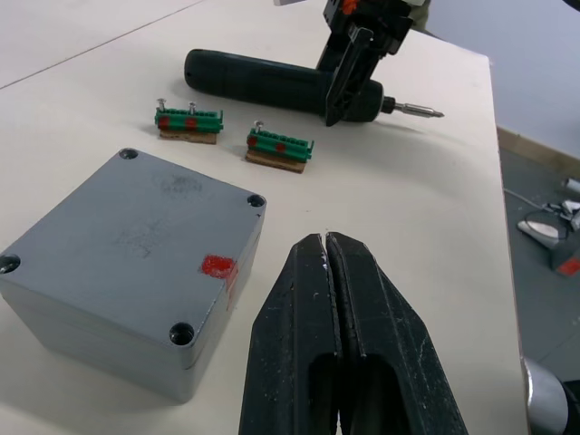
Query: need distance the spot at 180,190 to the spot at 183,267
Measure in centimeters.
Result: 4.2
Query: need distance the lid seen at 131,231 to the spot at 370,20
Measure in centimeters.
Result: 22.7
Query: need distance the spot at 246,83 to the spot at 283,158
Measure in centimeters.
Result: 7.8
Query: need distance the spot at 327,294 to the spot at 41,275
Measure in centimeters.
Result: 10.1
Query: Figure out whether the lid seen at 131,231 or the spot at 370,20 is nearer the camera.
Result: lid seen at 131,231
